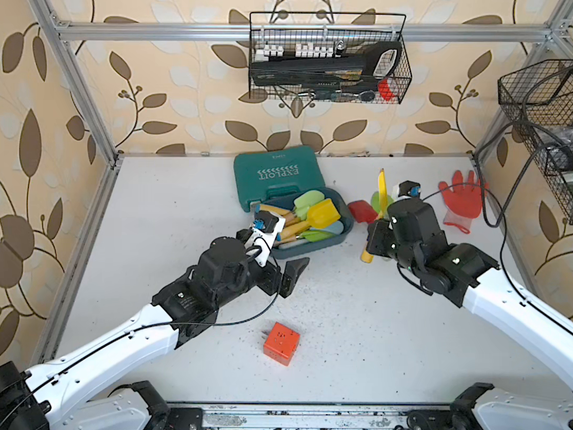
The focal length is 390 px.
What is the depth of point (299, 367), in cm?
83.5
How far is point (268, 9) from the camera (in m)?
0.908
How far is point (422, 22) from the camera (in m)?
0.932
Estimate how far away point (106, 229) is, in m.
1.077
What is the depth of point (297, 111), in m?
1.144
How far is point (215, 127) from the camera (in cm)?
118.4
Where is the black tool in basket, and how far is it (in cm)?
(364, 66), 82.1 cm
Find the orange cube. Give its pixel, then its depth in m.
(281, 344), 0.808 m
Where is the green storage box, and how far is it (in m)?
(269, 177), 1.108 m
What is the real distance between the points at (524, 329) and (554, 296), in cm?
62.2
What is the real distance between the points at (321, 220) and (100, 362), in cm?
68.6
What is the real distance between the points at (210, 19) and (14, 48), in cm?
42.5
